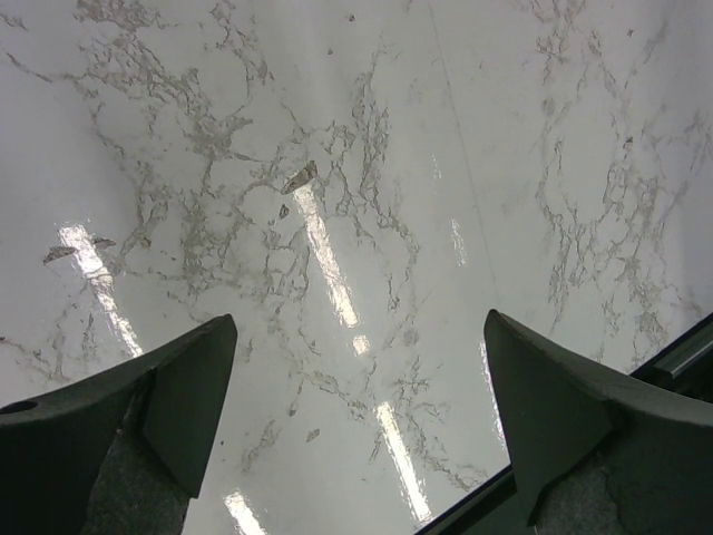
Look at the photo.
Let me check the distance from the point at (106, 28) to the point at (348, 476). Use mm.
302 mm
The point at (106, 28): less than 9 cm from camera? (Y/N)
N
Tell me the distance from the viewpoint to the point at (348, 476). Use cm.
31.1 cm
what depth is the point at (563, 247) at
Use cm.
35.3 cm
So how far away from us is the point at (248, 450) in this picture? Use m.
0.274 m
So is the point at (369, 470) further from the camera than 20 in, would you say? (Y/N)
N
